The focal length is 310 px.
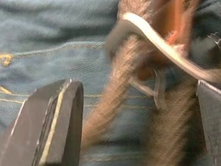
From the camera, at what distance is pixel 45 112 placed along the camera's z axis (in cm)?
7.6

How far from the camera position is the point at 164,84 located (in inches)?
5.30

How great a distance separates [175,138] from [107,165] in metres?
0.038

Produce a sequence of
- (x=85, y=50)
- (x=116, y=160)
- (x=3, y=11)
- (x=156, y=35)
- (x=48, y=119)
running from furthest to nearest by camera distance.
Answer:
(x=3, y=11) > (x=85, y=50) > (x=116, y=160) > (x=156, y=35) > (x=48, y=119)

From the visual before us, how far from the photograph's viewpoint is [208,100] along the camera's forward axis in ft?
0.340

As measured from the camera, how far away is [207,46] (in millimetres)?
152

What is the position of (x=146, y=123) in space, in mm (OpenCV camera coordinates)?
(17, 18, 142)

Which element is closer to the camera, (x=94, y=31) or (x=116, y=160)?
(x=116, y=160)

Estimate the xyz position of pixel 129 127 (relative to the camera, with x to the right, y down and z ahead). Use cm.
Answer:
(0.9, 2.1, 14.5)

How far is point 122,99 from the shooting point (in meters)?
0.117

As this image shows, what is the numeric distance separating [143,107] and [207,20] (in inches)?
2.06

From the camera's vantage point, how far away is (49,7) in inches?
8.95

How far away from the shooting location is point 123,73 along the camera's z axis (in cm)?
11.7

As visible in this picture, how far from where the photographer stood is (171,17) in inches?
5.00

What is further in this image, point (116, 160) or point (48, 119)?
point (116, 160)

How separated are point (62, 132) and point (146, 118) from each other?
0.078 m

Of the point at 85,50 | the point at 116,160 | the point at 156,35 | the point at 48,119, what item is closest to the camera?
the point at 48,119

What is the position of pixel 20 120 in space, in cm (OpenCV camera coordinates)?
(-2.1, 0.9, 7.3)

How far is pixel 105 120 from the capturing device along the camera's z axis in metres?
0.118

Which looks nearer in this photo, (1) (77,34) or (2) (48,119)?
(2) (48,119)

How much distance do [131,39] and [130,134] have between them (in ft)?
0.154
